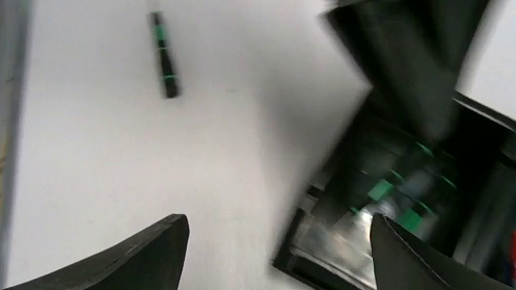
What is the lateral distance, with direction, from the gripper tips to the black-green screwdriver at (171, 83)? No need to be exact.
Close to 11 centimetres left.
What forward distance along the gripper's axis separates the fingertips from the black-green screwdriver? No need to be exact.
Looks like 23 centimetres.
